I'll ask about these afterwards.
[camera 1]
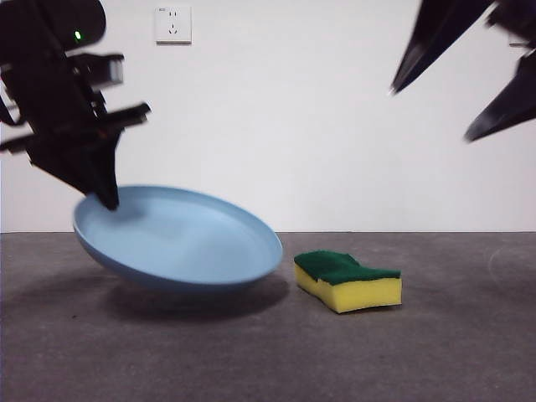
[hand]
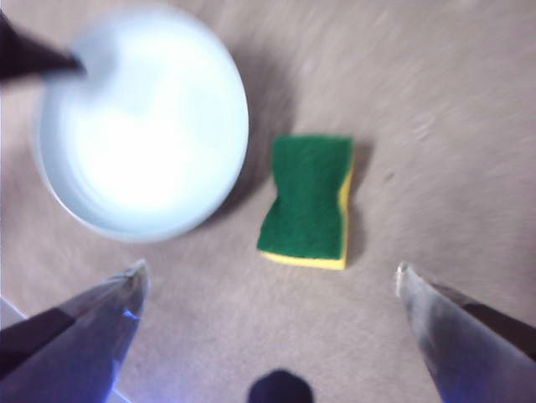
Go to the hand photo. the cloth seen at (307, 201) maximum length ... 10.4 centimeters
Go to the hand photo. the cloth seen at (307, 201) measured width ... 5.8 centimeters
